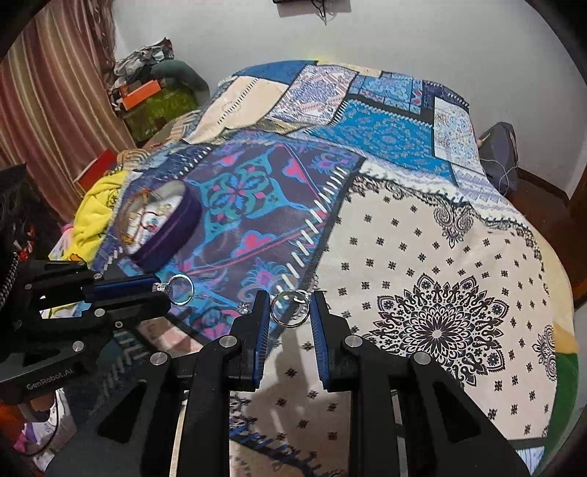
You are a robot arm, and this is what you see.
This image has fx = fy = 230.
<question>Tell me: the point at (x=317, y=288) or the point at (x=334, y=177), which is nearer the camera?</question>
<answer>point at (x=317, y=288)</answer>
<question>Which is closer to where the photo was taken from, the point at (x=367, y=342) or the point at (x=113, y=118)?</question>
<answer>point at (x=367, y=342)</answer>
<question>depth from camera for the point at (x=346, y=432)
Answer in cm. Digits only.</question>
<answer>9.1</answer>
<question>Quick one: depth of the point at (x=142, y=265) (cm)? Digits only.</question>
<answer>18.4</answer>
